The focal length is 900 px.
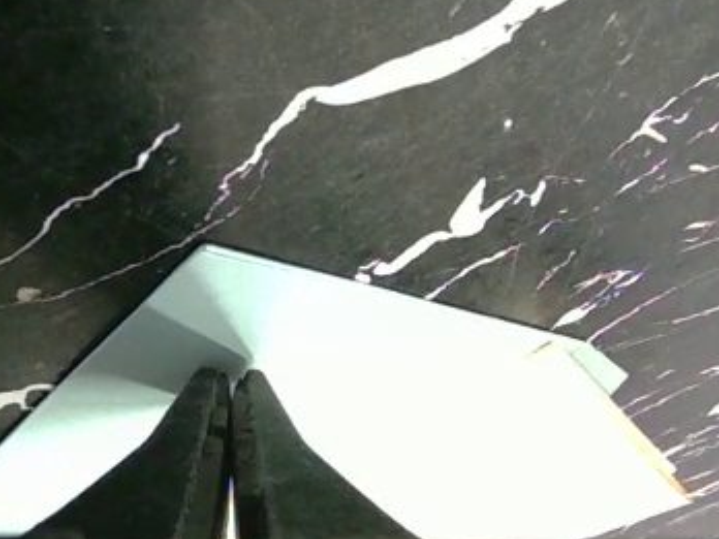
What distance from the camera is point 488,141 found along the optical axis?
0.122 m

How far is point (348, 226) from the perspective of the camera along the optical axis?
12.5 cm

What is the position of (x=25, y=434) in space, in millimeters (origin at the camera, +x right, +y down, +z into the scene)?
(-54, 27, 138)

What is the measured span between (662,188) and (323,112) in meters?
0.072

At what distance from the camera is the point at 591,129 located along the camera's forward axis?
0.423 feet

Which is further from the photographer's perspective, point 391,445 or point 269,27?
point 391,445

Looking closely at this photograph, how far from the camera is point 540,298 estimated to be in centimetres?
17.0

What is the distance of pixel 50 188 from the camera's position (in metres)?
0.096

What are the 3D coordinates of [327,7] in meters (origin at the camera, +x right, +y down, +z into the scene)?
(-0.003, -0.026, 0.091)

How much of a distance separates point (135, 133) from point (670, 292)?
0.134 meters

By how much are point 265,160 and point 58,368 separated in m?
0.047

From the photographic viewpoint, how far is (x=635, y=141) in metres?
0.137

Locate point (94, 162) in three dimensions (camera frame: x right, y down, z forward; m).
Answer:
(-0.029, -0.012, 0.095)

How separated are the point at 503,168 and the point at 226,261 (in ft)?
0.133

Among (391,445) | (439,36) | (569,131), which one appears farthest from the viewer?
(391,445)

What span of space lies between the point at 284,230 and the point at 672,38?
0.055 meters

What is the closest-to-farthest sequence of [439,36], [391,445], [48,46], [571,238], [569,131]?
[48,46] → [439,36] → [569,131] → [571,238] → [391,445]

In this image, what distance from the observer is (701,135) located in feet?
0.467

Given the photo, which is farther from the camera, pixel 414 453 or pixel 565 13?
pixel 414 453

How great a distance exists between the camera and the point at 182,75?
9.0 cm

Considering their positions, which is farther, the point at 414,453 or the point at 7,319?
the point at 414,453

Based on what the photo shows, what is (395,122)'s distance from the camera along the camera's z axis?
0.110 metres
